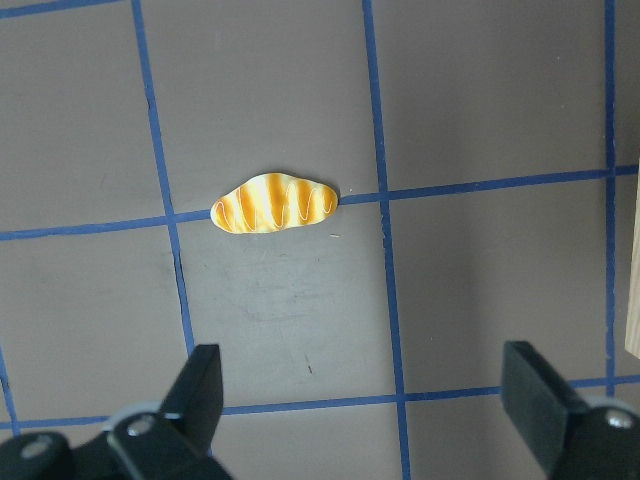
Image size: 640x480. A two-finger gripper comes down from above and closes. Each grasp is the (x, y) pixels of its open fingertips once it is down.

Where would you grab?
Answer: [[267, 163], [282, 237]]

